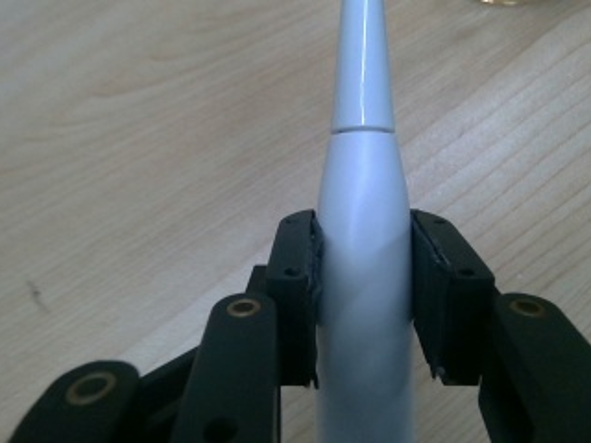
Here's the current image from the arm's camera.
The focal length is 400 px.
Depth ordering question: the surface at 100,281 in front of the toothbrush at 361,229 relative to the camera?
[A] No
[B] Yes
[A]

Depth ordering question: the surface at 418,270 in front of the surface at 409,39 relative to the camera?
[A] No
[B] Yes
[B]

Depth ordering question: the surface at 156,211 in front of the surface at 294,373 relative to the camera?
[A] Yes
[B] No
[B]

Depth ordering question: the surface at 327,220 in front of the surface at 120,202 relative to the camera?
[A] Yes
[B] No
[A]

